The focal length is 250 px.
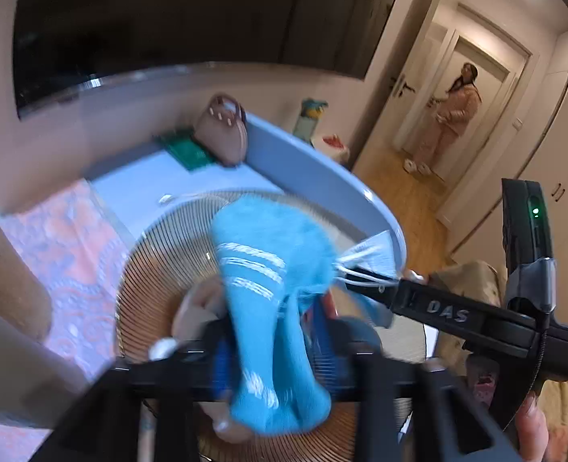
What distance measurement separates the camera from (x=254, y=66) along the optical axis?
1.160 ft

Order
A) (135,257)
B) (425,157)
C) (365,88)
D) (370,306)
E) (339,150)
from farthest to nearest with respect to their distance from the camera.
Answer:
1. (425,157)
2. (365,88)
3. (339,150)
4. (370,306)
5. (135,257)

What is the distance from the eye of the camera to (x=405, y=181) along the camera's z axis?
8.481 feet

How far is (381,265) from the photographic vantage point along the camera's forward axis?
0.595 ft

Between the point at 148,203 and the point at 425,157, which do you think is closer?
the point at 148,203

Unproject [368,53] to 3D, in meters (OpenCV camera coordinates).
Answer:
(0.292, -0.601, 0.649)

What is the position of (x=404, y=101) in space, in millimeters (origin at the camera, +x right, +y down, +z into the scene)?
(849, -906, 1416)

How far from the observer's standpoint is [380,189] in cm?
222.1

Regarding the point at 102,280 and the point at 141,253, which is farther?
the point at 102,280

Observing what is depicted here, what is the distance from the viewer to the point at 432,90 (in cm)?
254.6

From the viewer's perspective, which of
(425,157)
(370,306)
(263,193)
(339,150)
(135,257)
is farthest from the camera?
(425,157)

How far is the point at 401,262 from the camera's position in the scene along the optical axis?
1.128 ft

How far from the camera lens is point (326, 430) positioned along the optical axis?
0.529 feet

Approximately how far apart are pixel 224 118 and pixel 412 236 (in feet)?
6.369

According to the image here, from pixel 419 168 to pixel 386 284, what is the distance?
3.500 metres

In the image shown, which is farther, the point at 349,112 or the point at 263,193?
the point at 349,112

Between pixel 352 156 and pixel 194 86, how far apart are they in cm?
163.3

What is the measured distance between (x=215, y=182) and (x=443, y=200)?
2.652 m

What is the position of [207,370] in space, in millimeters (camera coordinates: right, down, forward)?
(-25, 47, 71)

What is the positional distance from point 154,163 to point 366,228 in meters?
0.357

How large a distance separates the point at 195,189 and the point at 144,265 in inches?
8.00

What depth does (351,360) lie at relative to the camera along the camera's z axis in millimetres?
76

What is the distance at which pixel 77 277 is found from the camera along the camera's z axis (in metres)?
0.191
